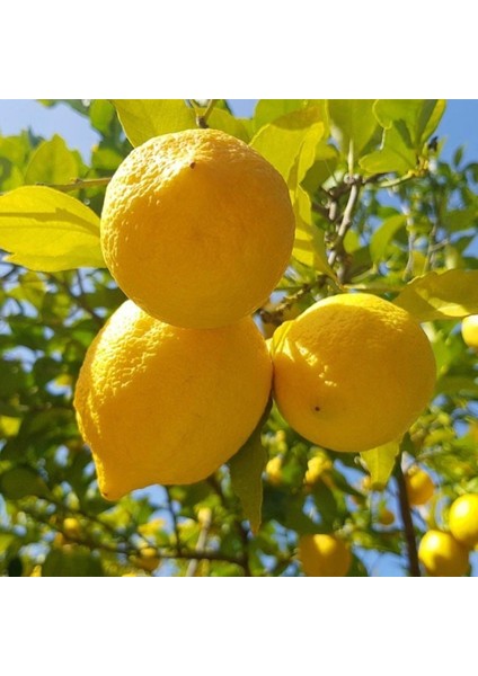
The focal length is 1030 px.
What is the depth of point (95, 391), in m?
0.367
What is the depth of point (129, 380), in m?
0.358
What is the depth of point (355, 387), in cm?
35.6
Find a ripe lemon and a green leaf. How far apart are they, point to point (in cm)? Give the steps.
Ripe lemon: pixel (169, 398), depth: about 35.6 cm
Green leaf: pixel (250, 474), depth: about 38.8 cm
Gap in the image plane: about 4.2 cm
Depth gap = 38.8 - 35.6 = 3.2 cm
Distance = sqrt(gap in the image plane^2 + depth gap^2) = sqrt(4.2^2 + 3.2^2) = 5.3 cm
